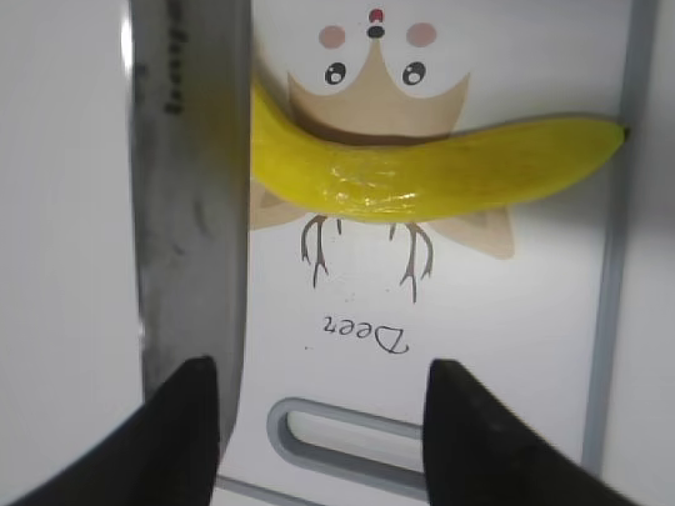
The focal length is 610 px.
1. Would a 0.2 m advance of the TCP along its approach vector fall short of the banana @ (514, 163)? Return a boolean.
False
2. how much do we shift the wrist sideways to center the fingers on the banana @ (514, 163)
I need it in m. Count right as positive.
0.078
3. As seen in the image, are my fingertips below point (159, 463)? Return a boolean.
False
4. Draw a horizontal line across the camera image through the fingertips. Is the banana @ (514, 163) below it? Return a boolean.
False
